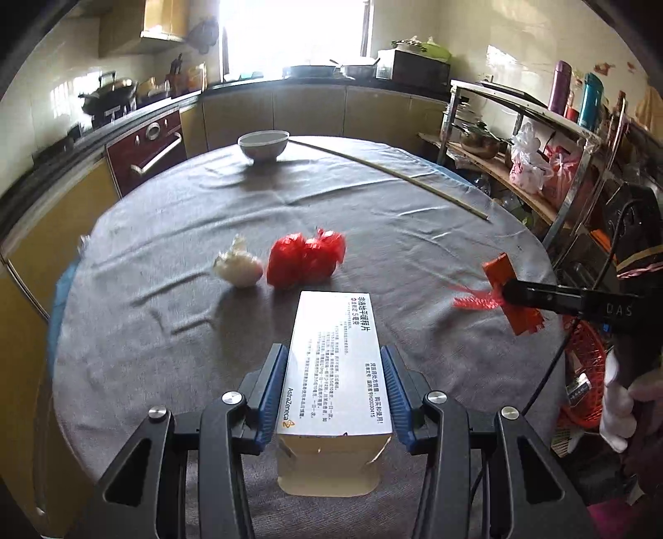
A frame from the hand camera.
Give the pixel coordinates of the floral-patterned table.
not in the image
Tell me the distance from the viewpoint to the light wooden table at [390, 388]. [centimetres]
no light wooden table visible
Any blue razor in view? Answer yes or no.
no
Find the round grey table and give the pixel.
[165, 290]
